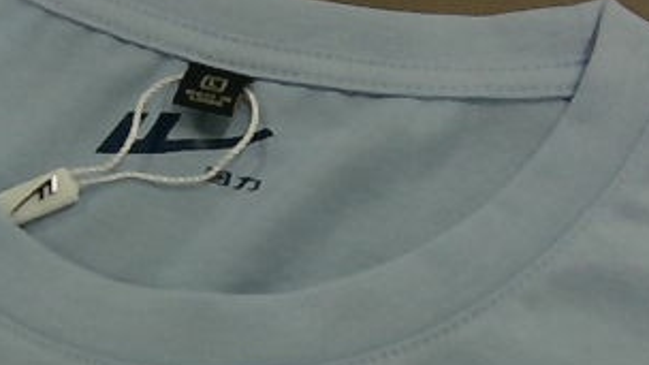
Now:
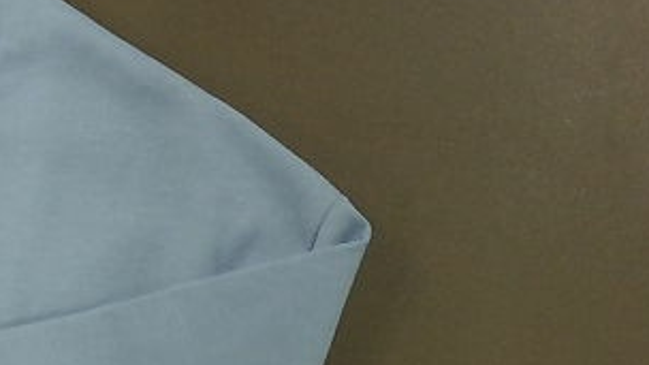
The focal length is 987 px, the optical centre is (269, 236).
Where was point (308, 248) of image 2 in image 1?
out of view
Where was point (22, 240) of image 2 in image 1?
out of view
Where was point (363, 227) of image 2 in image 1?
out of view
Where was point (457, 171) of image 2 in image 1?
out of view
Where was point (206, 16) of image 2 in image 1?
out of view
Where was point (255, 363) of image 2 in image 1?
out of view
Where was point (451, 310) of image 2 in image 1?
out of view
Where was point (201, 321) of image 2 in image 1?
out of view
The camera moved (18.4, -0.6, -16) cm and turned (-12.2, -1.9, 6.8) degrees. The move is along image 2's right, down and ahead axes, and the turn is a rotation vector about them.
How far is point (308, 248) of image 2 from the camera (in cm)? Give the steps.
Match in image 1: out of view, so can't triangulate
Estimated depth ≈ 33.1 cm
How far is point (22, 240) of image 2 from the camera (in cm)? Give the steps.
Match in image 1: out of view, so can't triangulate
Estimated depth ≈ 34.9 cm
